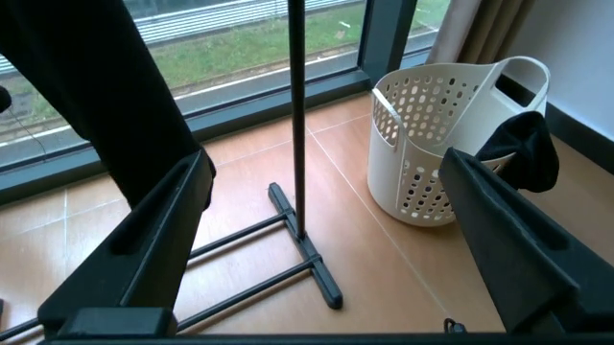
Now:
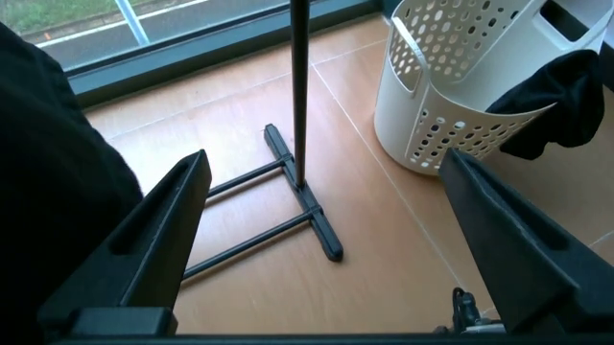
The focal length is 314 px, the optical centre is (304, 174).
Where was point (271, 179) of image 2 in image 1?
[273, 232]
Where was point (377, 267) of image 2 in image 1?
[376, 314]
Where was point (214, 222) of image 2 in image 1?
[219, 272]
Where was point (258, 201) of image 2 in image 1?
[262, 252]
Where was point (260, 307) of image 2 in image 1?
out of view
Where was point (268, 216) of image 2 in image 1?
[270, 265]
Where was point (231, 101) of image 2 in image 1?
[239, 164]
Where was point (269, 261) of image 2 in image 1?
[271, 308]
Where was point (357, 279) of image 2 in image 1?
[357, 326]
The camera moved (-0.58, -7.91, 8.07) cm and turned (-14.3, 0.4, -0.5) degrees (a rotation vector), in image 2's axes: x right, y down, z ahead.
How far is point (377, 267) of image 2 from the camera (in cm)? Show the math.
In image 1: (376, 314)
Lens distortion: small
Without the rotation = (376, 314) rotated by (14.3, -0.4, 0.5) degrees = (368, 228)
Parallax in y = 228 - 267 = -39 px
Pixels from centre = 228 - 174 = 54 px
Depth = (focal length × move down - pixels from centre × move ahead) / parallax = (314 × (-7.91) - 54 × 8.07) / (-39) = (-2483.74 - 435.78) / (-39) = -2919.52 / (-39) = 74.9 cm
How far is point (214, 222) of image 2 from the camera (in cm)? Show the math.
In image 1: (219, 272)
Lens distortion: small
Without the rotation = (219, 272) rotated by (14.3, -0.4, 0.5) degrees = (220, 190)
Parallax in y = 190 - 222 = -32 px
Pixels from centre = 190 - 174 = 16 px
Depth = (focal length × move down - pixels from centre × move ahead) / parallax = (314 × (-7.91) - 16 × 8.07) / (-32) = (-2483.74 - 129.12) / (-32) = -2612.86 / (-32) = 81.7 cm
